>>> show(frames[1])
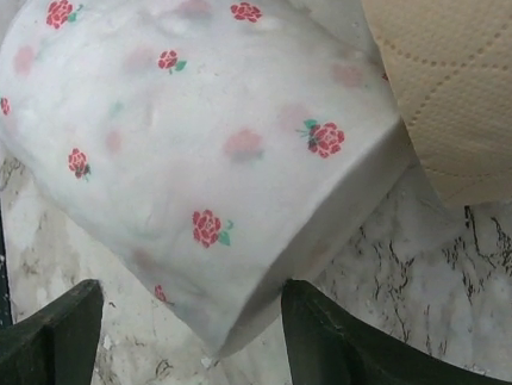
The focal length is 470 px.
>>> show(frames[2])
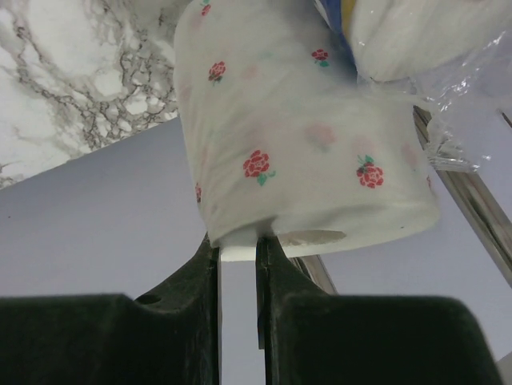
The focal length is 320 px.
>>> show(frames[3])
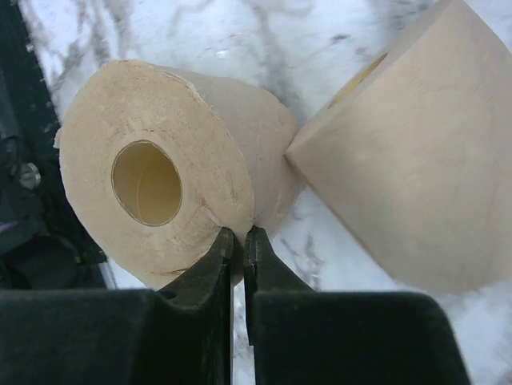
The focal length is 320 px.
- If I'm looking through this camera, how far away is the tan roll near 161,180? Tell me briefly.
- The tan roll near 161,180 sits about 166 mm away.
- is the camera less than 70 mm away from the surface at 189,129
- no
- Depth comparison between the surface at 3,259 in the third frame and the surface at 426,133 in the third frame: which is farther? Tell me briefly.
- The surface at 3,259 in the third frame, by depth.
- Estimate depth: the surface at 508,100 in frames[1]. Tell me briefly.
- About 100 mm.
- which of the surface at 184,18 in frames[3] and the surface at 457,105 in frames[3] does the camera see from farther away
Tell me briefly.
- The surface at 184,18 in frames[3], I'd say.
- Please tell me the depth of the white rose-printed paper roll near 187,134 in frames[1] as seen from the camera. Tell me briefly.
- Depth: 121 mm.
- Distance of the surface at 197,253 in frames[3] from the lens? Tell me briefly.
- Depth: 147 mm.
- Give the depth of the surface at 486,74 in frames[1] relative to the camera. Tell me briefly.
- Close to 99 mm.
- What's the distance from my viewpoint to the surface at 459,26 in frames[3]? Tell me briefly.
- It's 120 mm away.
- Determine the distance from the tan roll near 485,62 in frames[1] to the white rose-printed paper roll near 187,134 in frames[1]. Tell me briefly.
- I'd say 67 mm.
